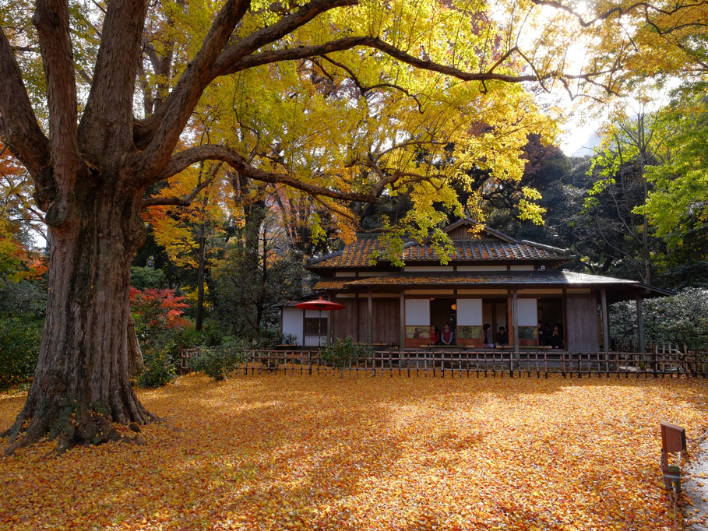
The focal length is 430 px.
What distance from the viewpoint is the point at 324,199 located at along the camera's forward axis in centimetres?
1141

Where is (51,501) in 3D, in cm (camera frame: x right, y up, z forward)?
(-278, -217, 390)

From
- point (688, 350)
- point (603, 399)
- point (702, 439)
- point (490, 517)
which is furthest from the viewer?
point (688, 350)

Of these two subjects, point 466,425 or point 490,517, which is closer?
point 490,517

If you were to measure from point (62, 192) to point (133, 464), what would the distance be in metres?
3.60

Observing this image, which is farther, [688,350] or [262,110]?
[688,350]

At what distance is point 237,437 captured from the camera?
622 cm

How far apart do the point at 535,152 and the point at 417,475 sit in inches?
1068

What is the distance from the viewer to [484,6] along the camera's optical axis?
7.53 meters

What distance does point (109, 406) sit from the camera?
5938 mm

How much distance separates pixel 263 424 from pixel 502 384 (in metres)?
7.26

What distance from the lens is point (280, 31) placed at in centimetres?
614

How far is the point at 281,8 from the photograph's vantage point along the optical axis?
987 cm

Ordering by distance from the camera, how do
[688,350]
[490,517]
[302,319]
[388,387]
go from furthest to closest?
[302,319] → [688,350] → [388,387] → [490,517]

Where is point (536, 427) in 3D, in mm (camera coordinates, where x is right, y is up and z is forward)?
(2890, -2580, 6905)

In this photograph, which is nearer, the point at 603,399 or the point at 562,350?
the point at 603,399

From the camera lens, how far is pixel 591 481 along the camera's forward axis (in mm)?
4646

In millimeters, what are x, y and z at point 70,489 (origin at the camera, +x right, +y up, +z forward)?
(-2781, -2195, 4155)

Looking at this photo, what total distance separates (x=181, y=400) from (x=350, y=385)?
4380mm

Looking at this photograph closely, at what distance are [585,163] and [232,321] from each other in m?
28.1

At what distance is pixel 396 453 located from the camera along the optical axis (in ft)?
18.0

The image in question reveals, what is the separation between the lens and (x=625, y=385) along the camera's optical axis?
11.6 metres

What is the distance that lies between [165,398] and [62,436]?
171 inches
